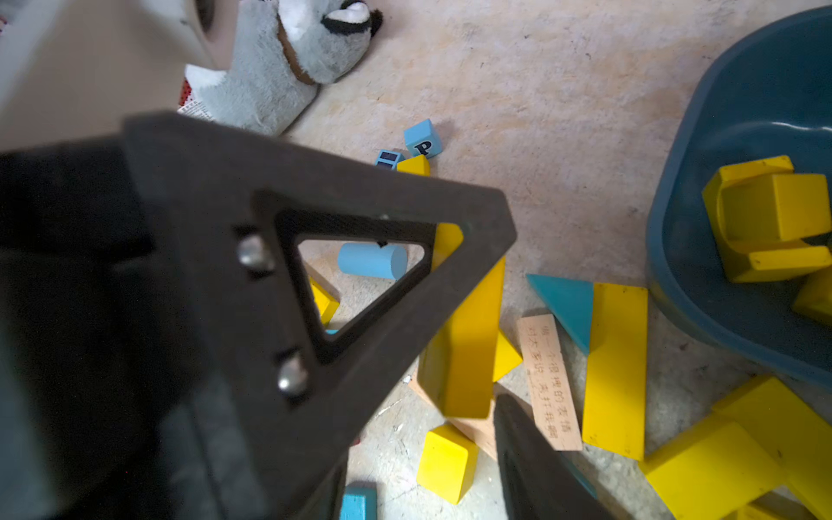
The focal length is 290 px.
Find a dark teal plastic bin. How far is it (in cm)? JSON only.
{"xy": [758, 112], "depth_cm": 17.9}
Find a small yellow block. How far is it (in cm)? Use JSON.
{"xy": [616, 362], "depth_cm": 17.4}
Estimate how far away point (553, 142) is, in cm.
24.9
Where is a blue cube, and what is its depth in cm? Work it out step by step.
Pixel: (423, 141)
Edges: (408, 148), (437, 134)
Size in the image = √((437 − 408)² + (148 − 134)²) = 32 px
Real size ≈ 3.0 cm
Depth = focal length × real size ÷ size in the image = 290 × 3.0 ÷ 32 = 27.2 cm
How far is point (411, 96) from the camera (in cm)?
33.7
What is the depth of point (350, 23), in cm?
32.1
